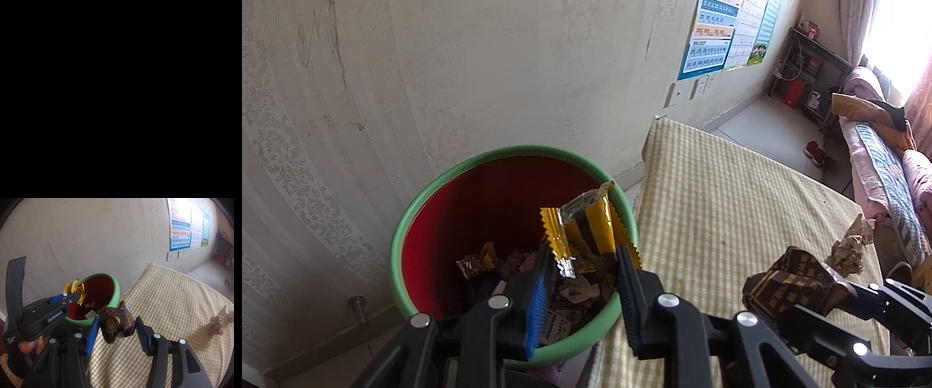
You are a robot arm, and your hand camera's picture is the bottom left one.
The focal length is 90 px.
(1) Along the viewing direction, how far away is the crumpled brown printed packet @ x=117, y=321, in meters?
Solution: Roughly 0.094m from the viewpoint.
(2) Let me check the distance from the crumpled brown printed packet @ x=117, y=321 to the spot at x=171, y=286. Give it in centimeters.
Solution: I get 30.2cm.
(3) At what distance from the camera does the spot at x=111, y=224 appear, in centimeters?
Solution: 35.5cm, roughly.
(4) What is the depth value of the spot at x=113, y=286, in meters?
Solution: 0.310m or so.
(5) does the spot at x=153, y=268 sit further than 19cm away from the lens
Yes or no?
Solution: yes
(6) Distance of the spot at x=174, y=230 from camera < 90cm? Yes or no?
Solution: yes
